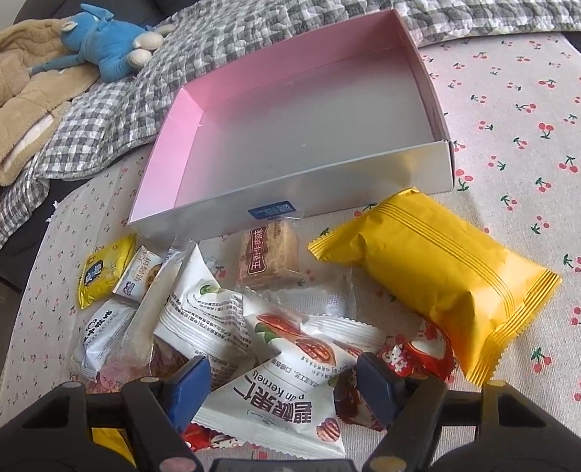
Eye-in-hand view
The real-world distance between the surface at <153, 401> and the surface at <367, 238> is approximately 128 millimeters.
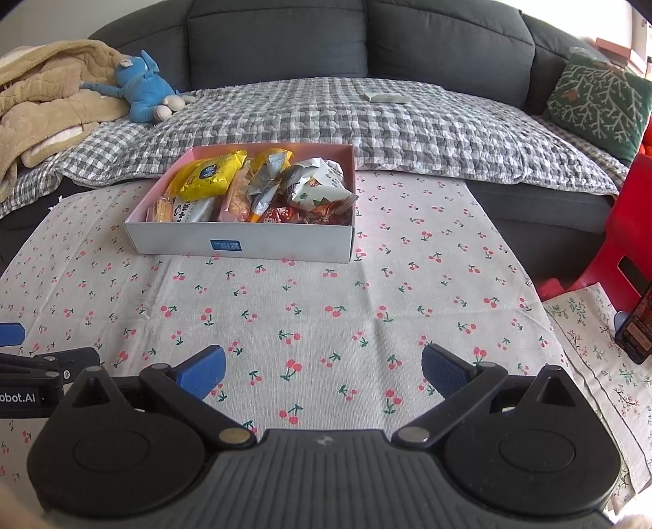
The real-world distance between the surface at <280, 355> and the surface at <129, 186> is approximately 443 millimeters.
